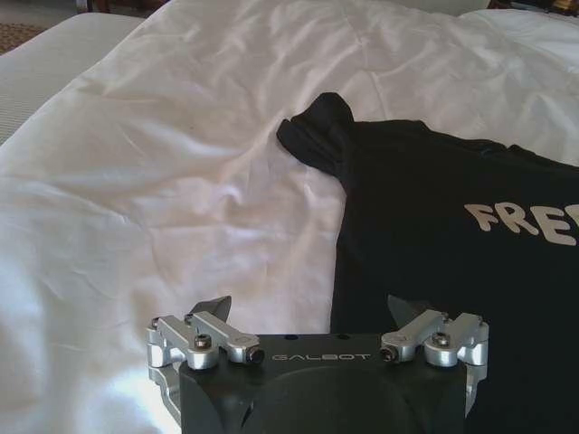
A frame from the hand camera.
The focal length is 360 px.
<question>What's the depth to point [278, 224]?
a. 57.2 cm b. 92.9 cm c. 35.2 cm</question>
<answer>c. 35.2 cm</answer>
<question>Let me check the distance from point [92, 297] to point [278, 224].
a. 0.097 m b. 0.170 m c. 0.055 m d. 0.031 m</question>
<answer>b. 0.170 m</answer>
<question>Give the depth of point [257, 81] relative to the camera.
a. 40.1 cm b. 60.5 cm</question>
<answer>b. 60.5 cm</answer>
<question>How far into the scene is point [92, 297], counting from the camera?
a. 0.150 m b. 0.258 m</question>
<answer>b. 0.258 m</answer>
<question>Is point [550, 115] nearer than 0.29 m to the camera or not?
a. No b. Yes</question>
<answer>a. No</answer>
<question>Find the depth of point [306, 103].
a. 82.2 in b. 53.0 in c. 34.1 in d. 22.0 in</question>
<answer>d. 22.0 in</answer>
